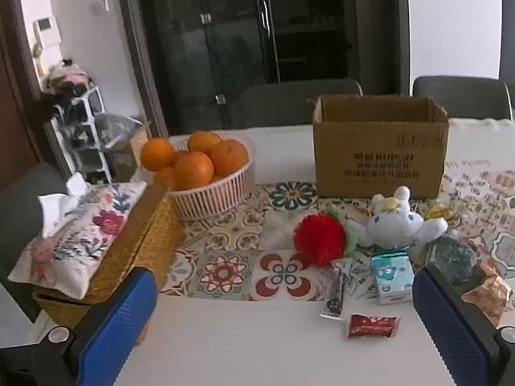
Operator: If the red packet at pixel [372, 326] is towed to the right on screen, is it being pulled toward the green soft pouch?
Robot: Yes
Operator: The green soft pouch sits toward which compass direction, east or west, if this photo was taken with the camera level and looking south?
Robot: West
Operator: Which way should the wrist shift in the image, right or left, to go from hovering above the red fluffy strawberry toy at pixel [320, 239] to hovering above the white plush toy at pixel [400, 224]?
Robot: Right
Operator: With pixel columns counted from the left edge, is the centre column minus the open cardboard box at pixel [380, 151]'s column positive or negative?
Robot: Negative
